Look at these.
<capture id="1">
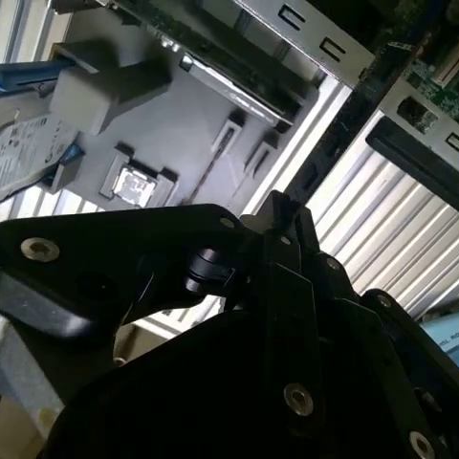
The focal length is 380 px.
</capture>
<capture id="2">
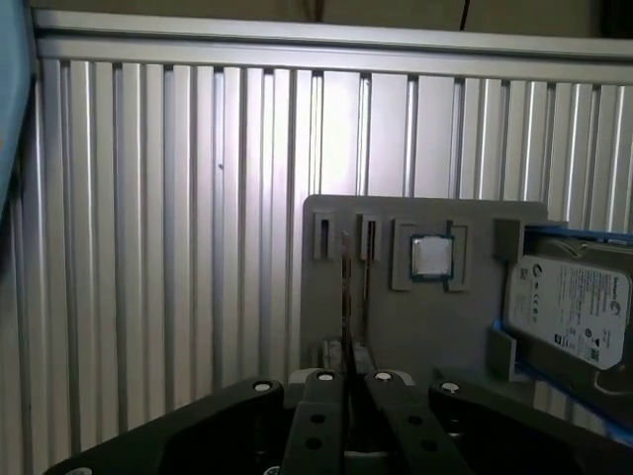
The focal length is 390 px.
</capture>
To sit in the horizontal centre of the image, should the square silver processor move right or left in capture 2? left
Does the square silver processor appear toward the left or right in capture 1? left
